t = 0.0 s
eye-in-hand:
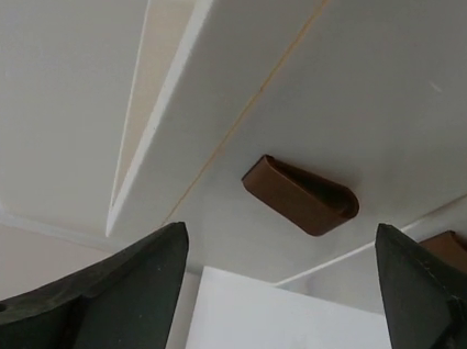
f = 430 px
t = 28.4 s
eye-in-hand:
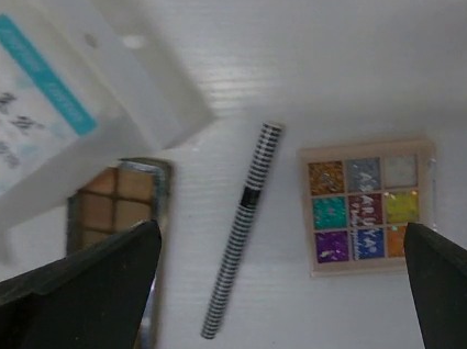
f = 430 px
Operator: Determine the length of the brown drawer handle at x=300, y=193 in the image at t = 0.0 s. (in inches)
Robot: Around 1.4 inches long.
